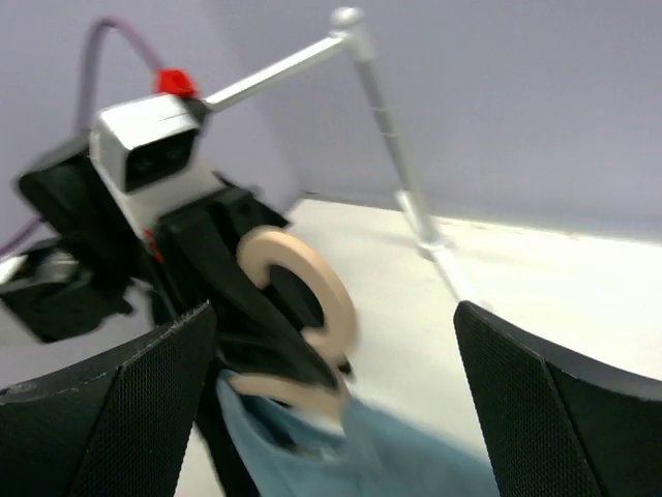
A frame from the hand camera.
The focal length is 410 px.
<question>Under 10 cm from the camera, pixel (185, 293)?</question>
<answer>Nope.</answer>
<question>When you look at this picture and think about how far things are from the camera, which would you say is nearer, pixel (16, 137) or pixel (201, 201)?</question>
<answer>pixel (201, 201)</answer>
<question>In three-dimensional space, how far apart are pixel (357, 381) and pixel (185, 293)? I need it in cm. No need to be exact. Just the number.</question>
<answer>45</answer>
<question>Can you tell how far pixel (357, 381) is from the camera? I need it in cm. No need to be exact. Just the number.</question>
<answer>63</answer>
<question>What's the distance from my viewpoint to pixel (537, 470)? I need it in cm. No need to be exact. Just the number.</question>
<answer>9</answer>
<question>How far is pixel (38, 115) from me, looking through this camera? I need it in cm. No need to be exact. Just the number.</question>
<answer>67</answer>
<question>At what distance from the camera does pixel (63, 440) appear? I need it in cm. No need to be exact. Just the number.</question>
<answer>7</answer>
